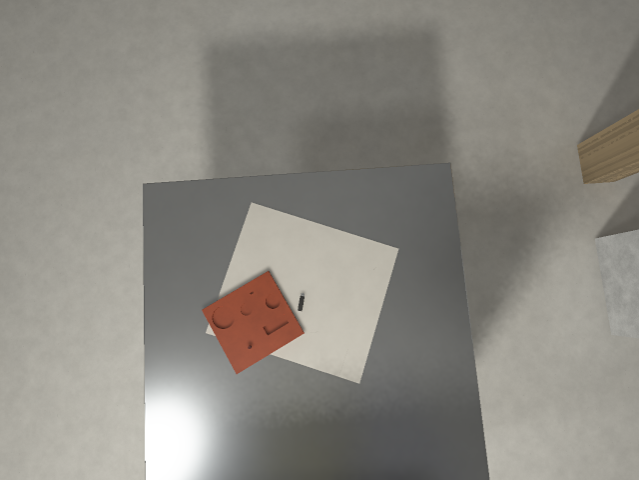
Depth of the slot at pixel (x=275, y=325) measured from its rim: 7 millimeters
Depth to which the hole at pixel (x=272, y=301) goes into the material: 7 millimeters
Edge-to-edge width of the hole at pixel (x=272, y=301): 33 millimeters
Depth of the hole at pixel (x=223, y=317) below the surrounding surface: 6 millimeters
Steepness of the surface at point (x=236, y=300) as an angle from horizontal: 1°
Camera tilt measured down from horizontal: 82°
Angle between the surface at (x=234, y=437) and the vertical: 90°
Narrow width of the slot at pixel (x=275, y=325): 21 millimeters
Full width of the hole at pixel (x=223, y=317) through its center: 50 millimeters
